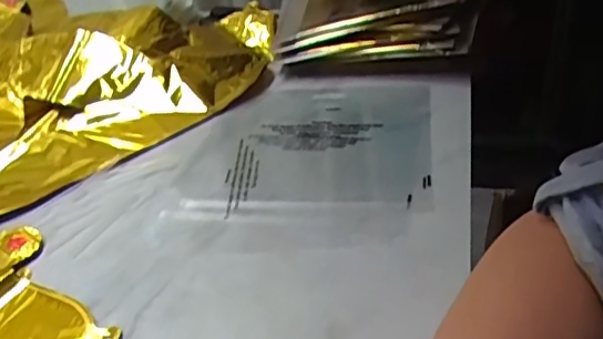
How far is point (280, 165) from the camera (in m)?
0.547
